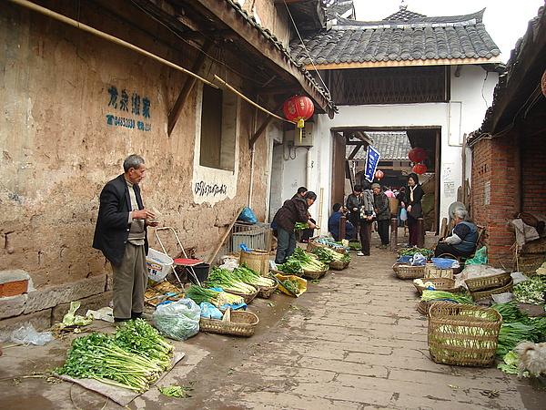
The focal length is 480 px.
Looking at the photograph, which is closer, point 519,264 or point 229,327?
point 229,327

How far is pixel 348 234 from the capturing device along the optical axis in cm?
1370

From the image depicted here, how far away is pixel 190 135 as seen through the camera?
7.80 meters

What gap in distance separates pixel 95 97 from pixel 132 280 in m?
2.18

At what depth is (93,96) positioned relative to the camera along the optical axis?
215 inches

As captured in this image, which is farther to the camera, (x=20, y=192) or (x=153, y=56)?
(x=153, y=56)

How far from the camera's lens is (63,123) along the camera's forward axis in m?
5.03

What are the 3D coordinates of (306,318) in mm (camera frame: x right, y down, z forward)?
(438, 1496, 6305)

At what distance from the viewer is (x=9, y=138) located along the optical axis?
439 cm

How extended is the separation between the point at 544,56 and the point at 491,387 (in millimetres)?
3084

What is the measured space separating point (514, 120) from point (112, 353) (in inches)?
282

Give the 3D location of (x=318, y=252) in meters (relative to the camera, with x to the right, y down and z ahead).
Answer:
(0.95, 1.01, 10.10)

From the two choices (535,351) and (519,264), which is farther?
(519,264)

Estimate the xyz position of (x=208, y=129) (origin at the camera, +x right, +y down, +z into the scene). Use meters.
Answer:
(-1.23, -1.44, 9.19)

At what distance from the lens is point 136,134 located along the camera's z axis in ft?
20.7

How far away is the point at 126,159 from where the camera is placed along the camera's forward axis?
4.94m

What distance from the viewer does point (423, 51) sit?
11.7 meters

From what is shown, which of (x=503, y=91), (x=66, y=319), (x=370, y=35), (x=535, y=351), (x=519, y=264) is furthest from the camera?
(x=370, y=35)

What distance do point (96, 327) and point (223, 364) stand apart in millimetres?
1487

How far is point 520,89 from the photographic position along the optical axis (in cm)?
575

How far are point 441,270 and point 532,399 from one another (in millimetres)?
4472

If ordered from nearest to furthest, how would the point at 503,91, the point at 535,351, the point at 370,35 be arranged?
the point at 535,351, the point at 503,91, the point at 370,35

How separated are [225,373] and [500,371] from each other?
8.39 feet
